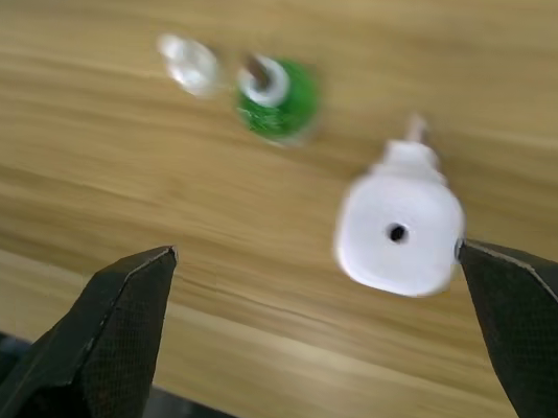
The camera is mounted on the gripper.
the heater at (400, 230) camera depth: 156 mm
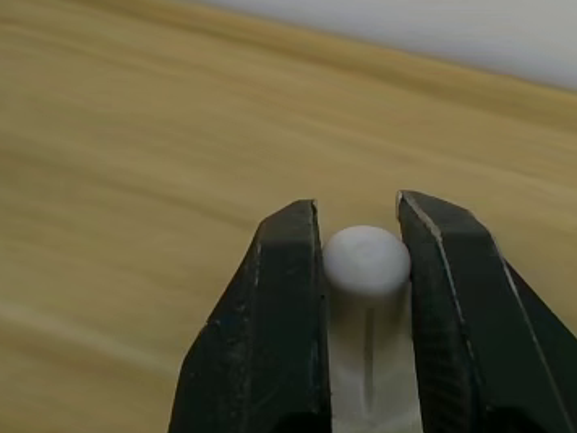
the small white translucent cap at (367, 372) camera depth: 96 mm
